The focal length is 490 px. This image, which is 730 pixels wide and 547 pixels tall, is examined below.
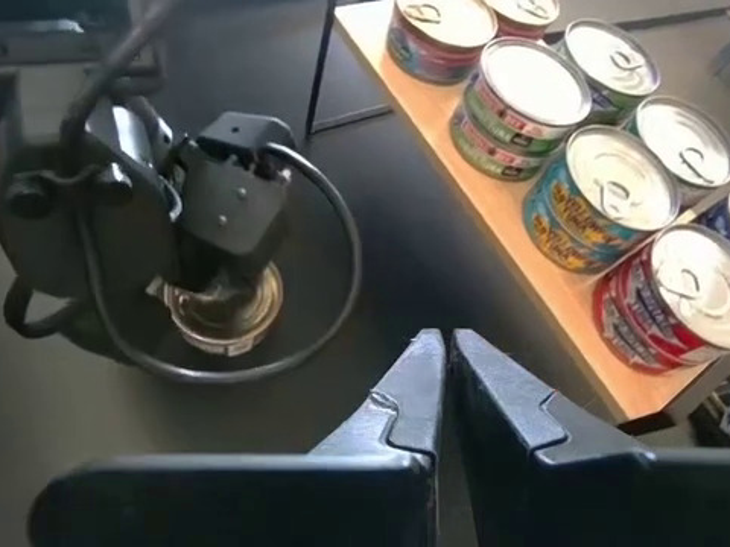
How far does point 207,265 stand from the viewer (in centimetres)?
29.1

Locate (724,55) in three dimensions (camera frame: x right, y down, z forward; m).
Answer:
(1.991, -1.212, 2.538)

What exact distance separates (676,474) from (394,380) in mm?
48

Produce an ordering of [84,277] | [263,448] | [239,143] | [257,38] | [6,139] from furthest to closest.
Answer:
[257,38] > [263,448] > [239,143] > [84,277] > [6,139]

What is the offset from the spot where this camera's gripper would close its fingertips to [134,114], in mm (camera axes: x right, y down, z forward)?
(-120, -87, 115)

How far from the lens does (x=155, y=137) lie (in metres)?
0.27

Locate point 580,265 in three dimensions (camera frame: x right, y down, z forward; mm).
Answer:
(150, -6, 332)

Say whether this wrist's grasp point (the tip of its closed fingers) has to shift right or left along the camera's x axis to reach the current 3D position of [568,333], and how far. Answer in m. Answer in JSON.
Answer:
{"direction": "right", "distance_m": 0.114}

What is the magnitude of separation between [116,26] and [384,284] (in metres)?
0.31

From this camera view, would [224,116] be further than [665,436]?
No

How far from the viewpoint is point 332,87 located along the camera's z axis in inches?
23.17

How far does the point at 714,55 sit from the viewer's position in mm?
2589

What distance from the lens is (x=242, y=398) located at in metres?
0.40

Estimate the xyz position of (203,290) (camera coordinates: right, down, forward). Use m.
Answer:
(-0.100, 0.011, 0.318)

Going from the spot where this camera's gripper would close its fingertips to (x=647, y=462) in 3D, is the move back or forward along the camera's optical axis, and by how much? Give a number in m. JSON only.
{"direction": "back", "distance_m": 0.071}

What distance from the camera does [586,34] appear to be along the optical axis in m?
0.38

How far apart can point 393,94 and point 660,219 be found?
21.8cm

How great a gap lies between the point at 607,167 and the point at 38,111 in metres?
0.30

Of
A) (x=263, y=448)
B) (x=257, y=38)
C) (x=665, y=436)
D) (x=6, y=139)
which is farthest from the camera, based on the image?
(x=257, y=38)

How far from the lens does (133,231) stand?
20.7 centimetres

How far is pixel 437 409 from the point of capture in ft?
0.22

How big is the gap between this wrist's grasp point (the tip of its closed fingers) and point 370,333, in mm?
342

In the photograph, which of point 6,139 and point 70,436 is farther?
point 70,436

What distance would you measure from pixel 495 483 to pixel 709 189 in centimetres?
35.2

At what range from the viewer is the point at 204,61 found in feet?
1.84

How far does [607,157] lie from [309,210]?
0.28 meters
